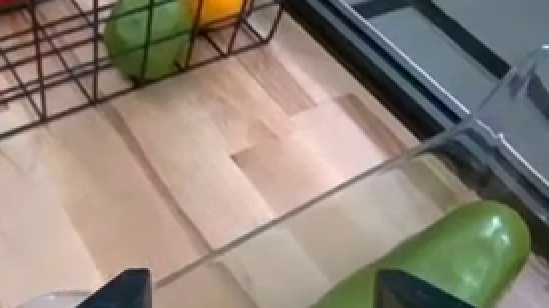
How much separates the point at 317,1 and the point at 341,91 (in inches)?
2.63

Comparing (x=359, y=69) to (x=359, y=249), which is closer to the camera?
(x=359, y=249)

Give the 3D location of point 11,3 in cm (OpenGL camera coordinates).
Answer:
(-15.8, 9.0, -38.2)

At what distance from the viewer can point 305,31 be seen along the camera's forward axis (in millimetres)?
420

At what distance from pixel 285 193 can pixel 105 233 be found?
9.1cm

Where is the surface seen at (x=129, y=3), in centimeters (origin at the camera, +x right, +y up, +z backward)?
(-7.9, 8.2, -35.2)

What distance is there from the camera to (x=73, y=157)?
32.7cm

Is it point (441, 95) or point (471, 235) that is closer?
point (471, 235)

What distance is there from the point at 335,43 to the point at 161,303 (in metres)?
0.200

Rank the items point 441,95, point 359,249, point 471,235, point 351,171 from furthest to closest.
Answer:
point 441,95, point 351,171, point 359,249, point 471,235

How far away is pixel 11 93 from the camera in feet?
1.159

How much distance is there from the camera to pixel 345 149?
355 millimetres

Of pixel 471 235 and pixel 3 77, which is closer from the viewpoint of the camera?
pixel 471 235

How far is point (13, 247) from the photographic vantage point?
0.287m

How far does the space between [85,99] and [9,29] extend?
0.081 m

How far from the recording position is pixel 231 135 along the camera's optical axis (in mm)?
352

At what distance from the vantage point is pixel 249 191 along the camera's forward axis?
1.074ft

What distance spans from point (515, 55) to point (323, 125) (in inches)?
64.47

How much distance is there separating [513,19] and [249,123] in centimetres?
179.1

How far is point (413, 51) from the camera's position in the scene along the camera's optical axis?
71.08 inches

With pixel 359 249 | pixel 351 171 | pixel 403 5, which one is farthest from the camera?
pixel 403 5

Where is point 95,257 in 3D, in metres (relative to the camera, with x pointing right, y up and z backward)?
(-0.082, -0.047, -0.289)

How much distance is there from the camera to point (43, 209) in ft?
0.996
